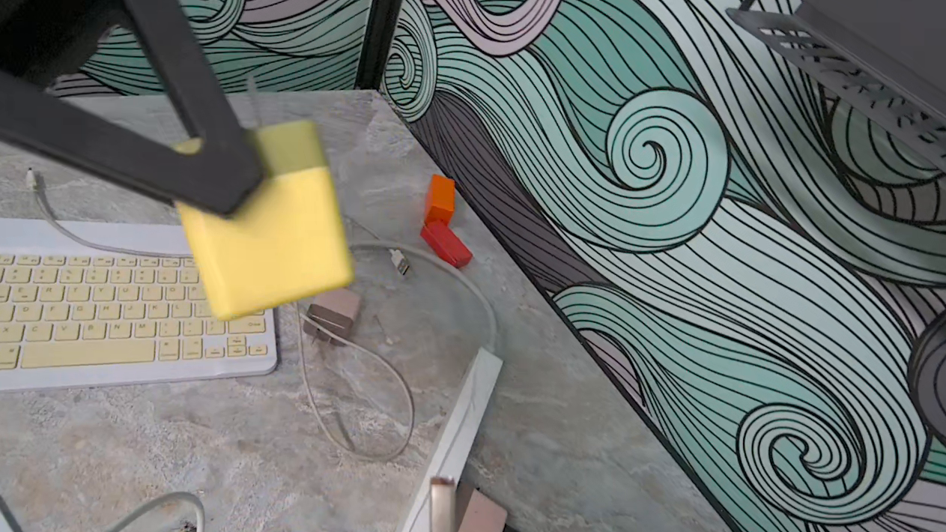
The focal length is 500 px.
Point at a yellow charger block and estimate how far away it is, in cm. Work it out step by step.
Position in the image: (273, 255)
Opposite edges: (188, 240), (336, 197)
Size in pixels = sqrt((336 - 188)^2 + (240 - 197)^2) = 154 px
Real size: about 4.0 cm
Distance = focal length * real size / size in pixels = 500 * 4.0 / 154 = 13.0 cm
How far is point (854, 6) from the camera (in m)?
0.252
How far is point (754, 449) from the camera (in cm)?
49.3
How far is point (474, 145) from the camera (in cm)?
68.2
